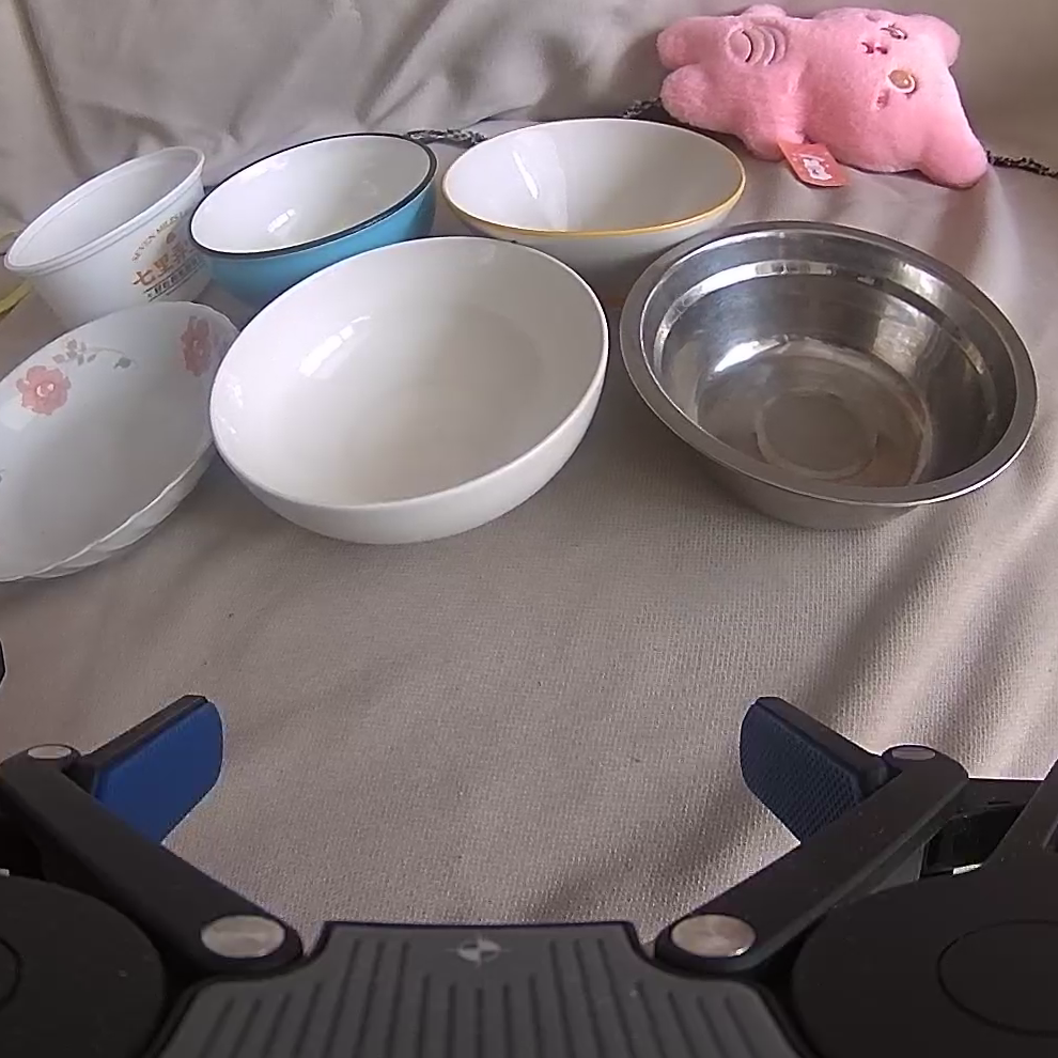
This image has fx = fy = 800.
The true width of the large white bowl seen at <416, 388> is 15.8 cm.
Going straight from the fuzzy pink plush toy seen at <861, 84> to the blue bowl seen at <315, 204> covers 37.7 cm.
